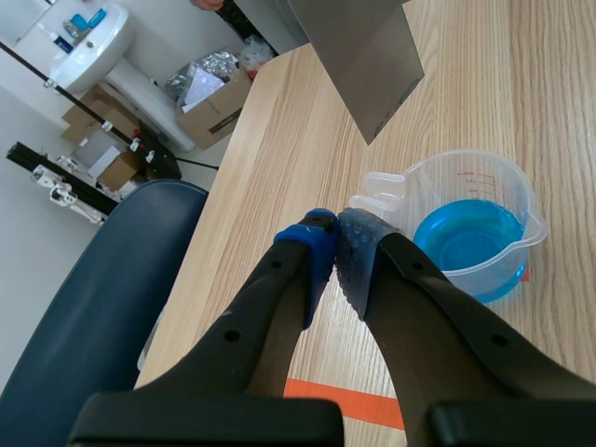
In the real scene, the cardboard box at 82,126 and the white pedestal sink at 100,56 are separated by 539 millimeters, point to point.
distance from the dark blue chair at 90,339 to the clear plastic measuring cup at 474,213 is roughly 479 millimeters
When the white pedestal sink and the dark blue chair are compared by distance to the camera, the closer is the dark blue chair.
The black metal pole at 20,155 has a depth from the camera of 1415 millimeters.
